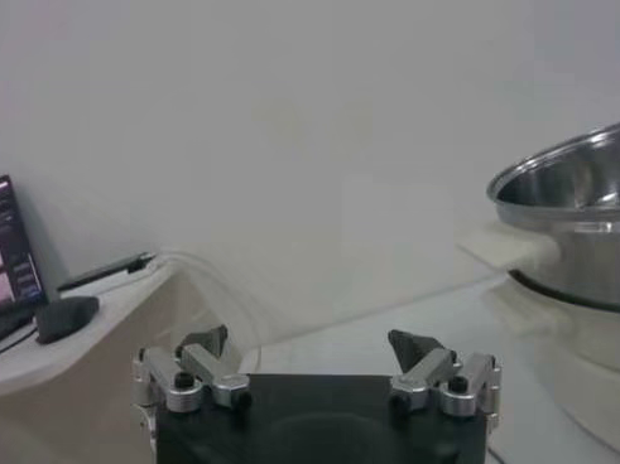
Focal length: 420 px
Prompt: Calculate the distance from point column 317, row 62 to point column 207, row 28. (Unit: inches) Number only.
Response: 7.4

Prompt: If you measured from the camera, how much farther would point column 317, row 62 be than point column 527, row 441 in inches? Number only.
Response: 11.4

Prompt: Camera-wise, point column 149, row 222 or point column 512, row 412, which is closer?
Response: point column 512, row 412

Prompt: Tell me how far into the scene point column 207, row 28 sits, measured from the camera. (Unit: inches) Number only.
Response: 26.5

